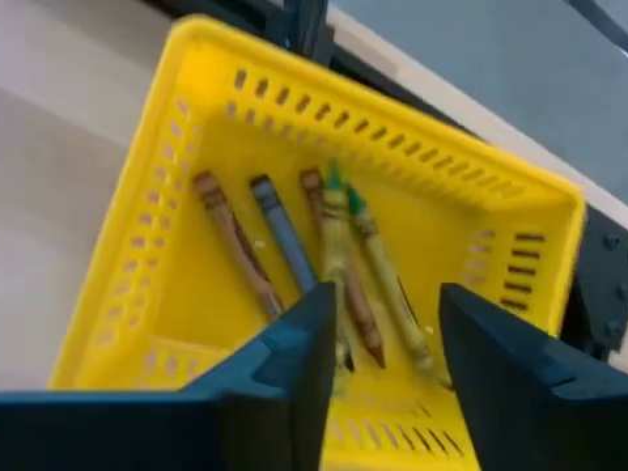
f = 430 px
Q1. With the gripper heading straight on, would it miss the green-yellow crayon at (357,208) by more than 3 cm? Write 1 for yes and 0 for no.
A1. 0

Q2. For a robot that picked up the green-yellow crayon at (357,208), which way would it carry it to reach the yellow bin at (250,115), left or right in the frame?
A2. left

Q3. Would the gripper's fingertips need to travel 18 cm or less in a straight line to reach the grey-blue crayon at (262,187)? Write 1 for yes and 0 for no.
A3. 1

Q4. Tell me: right or left, which direction moves the gripper away from the brown crayon at (207,185)?
A4. right

Q5. In this photo, would you say the grey-blue crayon at (262,187) is down or up from the yellow bin at (250,115)?
A5. down

Q6. Up or down: which image direction moves the gripper toward the brown crayon at (207,185)?
A6. up

Q7. Does a 8 cm forward stroke of the gripper leave the fingertips short of the brown crayon at (207,185)? Write 1 for yes and 0 for no.
A7. 0

